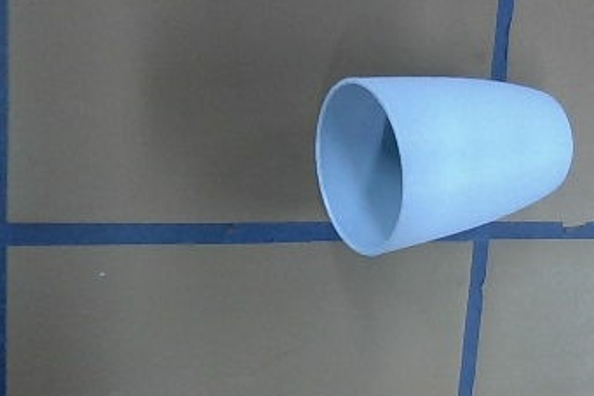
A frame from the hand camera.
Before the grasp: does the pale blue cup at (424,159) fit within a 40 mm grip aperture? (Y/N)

N.

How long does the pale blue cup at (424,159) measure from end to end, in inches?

5 in.

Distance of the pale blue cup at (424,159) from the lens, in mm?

346 mm.

